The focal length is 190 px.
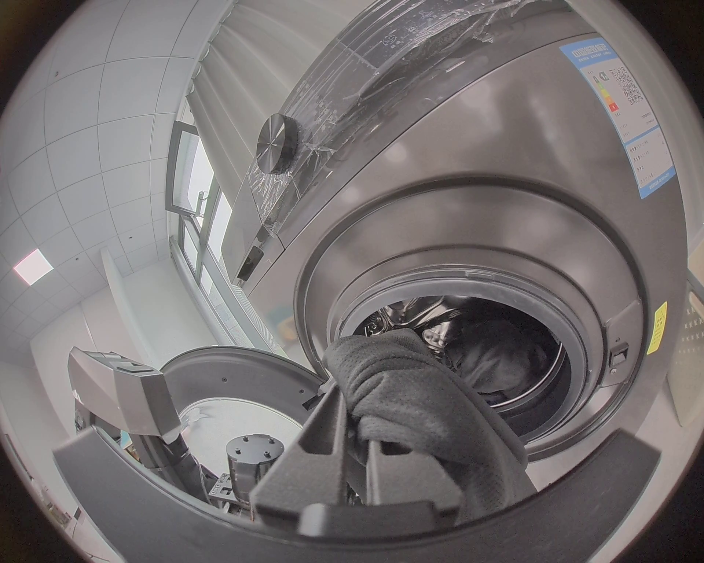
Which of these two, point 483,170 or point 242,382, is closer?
point 483,170

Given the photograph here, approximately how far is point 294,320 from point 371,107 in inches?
11.08

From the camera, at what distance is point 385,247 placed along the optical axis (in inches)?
6.46

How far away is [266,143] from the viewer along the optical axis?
0.503ft

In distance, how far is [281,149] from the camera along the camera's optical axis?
0.463ft

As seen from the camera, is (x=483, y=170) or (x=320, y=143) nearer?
(x=483, y=170)

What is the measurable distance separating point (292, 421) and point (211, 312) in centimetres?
353.2

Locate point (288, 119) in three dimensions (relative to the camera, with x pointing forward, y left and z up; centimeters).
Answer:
(13.6, 5.8, 14.7)

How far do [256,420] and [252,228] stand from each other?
0.979ft

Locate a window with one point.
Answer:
(197, 183)

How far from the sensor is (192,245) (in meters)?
2.433

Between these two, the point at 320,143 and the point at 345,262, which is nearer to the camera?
the point at 320,143

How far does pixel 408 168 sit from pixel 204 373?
1.260 feet

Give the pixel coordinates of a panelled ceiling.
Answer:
[72,110]

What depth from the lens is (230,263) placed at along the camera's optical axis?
317 mm

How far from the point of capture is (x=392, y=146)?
115mm

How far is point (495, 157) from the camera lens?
0.087 metres

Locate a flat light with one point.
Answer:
[32, 266]

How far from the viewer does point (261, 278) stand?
284 mm

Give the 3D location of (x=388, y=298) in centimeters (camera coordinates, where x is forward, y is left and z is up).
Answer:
(17.8, -3.5, -1.7)
